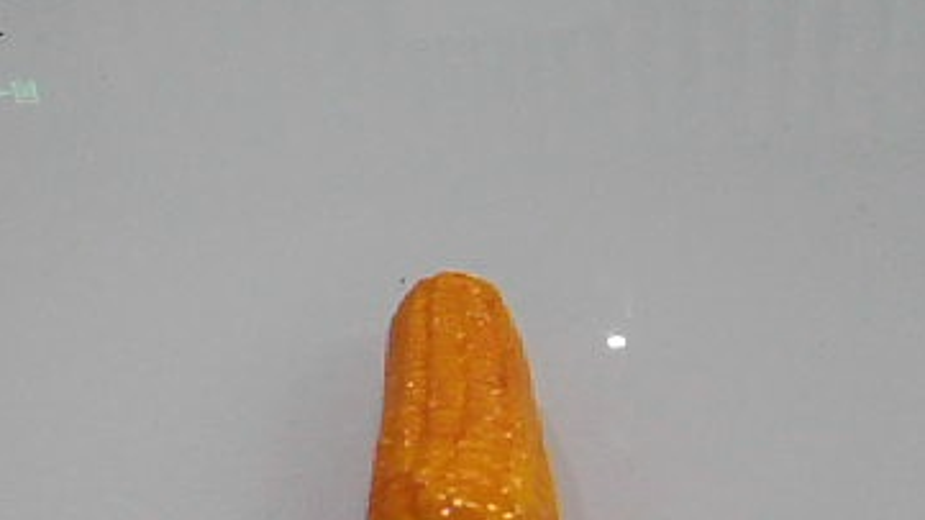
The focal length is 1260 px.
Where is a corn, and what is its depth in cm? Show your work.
Position in the image: (459, 439)
Endpoints: (377, 440), (546, 445)
Size in pixels = √((546 − 377)² + (445 − 440)²) = 169 px
True size ≈ 4.2 cm
Depth = focal length × true size / size in pixels = 1260 × 4.2 / 169 = 31.3 cm
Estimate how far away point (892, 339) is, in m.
0.380
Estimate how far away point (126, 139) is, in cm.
57.1
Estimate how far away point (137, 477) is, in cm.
37.8
